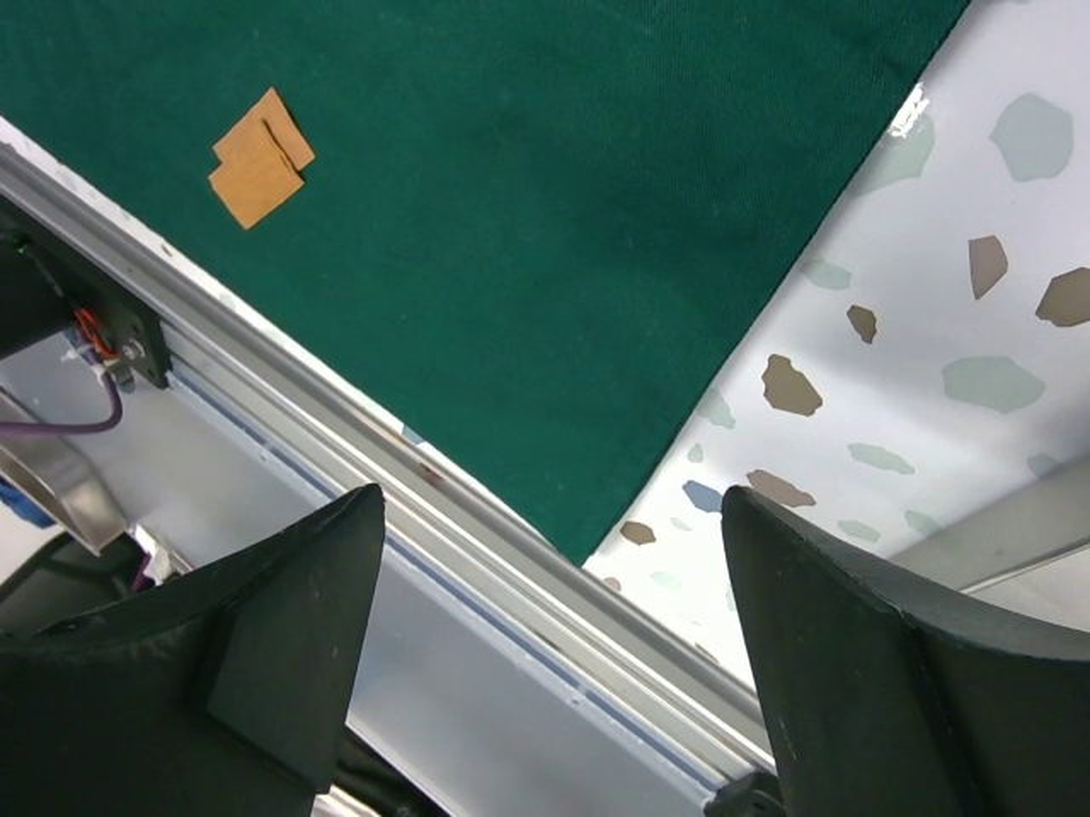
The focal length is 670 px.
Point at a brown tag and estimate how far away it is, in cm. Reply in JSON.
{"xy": [256, 179], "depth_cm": 25.7}
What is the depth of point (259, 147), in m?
0.243
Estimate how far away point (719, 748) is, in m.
0.317
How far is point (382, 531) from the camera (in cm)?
14.7
